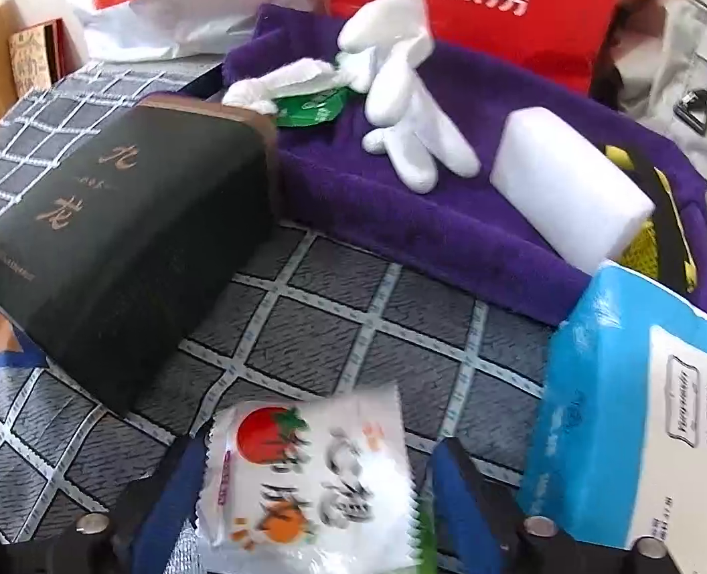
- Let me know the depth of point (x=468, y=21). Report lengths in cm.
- 26.8 centimetres
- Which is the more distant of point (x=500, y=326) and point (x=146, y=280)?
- point (x=500, y=326)
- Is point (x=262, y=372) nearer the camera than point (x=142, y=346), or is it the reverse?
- point (x=142, y=346)
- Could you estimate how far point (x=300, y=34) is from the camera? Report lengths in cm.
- 29.2 centimetres
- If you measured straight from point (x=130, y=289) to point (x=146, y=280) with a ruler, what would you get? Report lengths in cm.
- 0.7 centimetres
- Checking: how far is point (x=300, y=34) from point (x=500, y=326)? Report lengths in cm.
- 27.5 centimetres
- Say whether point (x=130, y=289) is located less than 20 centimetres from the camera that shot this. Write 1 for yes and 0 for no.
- 1
